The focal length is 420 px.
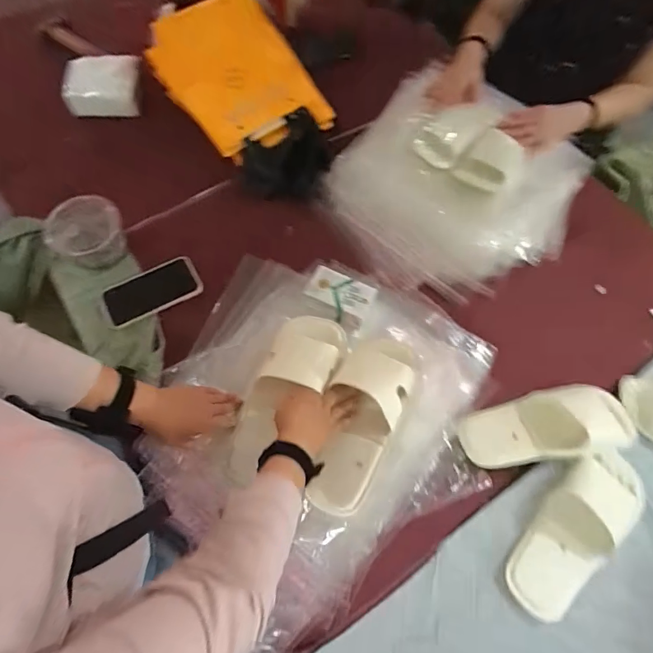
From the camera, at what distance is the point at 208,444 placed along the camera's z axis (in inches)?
24.61

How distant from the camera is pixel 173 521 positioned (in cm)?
57.6

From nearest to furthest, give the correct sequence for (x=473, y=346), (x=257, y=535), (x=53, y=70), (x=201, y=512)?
(x=257, y=535), (x=201, y=512), (x=473, y=346), (x=53, y=70)

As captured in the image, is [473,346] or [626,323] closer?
[473,346]

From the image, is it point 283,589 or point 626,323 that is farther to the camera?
point 626,323

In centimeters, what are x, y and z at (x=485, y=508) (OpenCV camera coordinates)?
(23.4, 26.8, 62.6)

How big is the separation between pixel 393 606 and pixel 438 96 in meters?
0.923

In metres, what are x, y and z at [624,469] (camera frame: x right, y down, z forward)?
(0.438, 0.209, 0.623)

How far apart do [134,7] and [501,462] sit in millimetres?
1146

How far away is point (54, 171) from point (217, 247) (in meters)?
0.363

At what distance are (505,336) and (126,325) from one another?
75.4 centimetres

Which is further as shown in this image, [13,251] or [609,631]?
[13,251]

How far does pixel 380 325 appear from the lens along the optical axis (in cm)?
69.3

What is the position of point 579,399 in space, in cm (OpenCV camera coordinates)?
(39.0, 11.3, 65.4)

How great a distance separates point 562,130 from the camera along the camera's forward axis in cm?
84.5

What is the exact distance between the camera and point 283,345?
2.172ft

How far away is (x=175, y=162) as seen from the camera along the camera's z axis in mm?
832

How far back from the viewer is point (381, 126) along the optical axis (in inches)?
33.50

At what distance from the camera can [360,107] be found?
1.116m

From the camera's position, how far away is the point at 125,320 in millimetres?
703

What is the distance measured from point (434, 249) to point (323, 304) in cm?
24.3

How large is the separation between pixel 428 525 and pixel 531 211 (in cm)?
55.6

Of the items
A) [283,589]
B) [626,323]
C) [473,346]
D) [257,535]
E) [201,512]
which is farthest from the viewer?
[626,323]
